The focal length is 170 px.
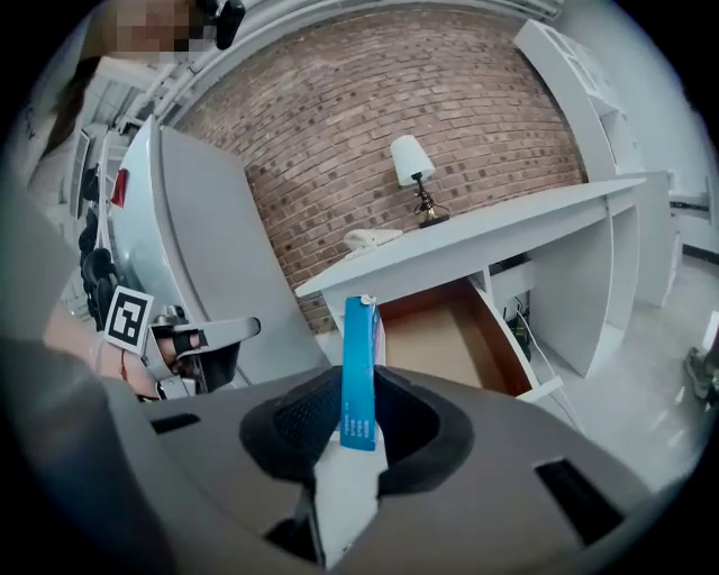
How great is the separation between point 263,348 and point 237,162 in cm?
92.5

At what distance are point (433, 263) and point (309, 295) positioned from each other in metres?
0.770

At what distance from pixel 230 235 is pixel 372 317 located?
2.314 feet

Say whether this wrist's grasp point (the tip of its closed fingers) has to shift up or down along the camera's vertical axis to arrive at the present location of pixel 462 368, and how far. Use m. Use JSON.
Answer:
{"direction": "down", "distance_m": 0.116}

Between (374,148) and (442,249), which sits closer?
(442,249)

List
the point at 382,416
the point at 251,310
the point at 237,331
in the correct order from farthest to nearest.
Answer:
the point at 251,310 > the point at 237,331 > the point at 382,416

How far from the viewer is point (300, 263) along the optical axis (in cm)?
88.0

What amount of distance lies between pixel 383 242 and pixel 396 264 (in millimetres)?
299

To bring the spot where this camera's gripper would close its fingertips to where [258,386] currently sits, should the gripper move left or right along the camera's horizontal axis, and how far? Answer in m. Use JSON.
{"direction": "left", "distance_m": 0.043}

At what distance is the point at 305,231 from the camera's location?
829mm

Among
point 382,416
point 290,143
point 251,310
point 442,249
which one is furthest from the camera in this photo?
point 290,143

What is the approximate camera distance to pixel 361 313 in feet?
0.375

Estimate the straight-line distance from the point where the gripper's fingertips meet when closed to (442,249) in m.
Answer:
0.254

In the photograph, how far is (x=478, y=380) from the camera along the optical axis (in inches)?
10.36

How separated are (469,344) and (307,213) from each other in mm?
854

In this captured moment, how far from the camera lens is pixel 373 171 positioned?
710 millimetres

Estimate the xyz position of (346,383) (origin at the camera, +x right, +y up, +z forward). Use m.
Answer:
(-0.009, -0.063, 0.099)

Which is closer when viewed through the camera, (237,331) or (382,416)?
(382,416)

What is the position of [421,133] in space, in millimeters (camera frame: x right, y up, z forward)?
(296, 735, 625)

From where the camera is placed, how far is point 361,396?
95 mm

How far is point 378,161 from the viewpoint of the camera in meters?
0.693

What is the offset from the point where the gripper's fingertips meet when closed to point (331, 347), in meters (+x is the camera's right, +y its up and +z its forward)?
(-0.162, -0.315, 0.857)

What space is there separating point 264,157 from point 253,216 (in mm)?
362

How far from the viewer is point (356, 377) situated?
3.92 inches

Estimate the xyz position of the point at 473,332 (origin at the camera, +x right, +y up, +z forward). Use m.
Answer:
(0.258, -0.108, 0.337)

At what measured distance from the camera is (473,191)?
67.5 centimetres
